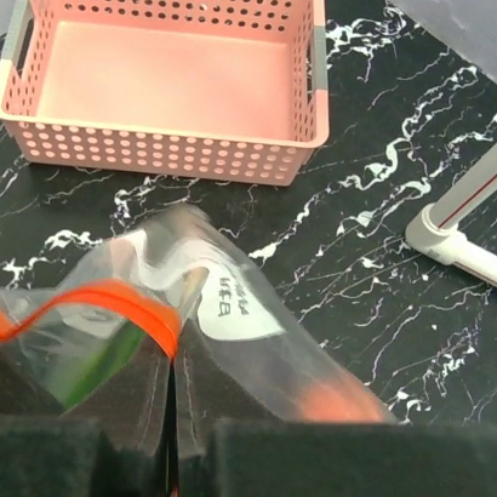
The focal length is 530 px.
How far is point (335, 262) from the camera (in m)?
0.503
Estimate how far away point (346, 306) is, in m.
0.486
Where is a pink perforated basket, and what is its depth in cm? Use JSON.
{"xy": [161, 150], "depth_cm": 48.5}
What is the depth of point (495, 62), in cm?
59.1
